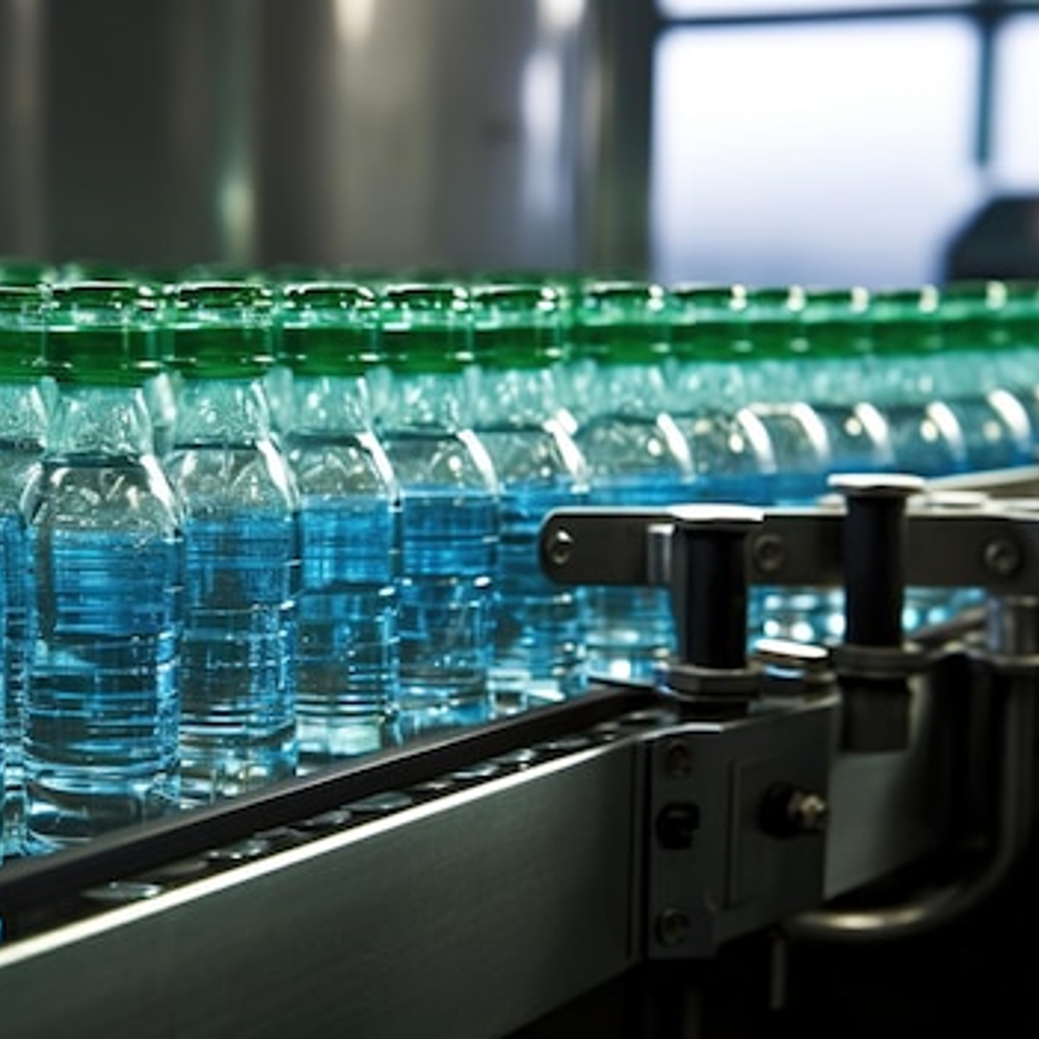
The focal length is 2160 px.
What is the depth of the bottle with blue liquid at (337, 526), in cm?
132.4
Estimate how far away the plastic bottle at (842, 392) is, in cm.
192.3
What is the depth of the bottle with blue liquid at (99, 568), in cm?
114.2
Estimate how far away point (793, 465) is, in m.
1.84
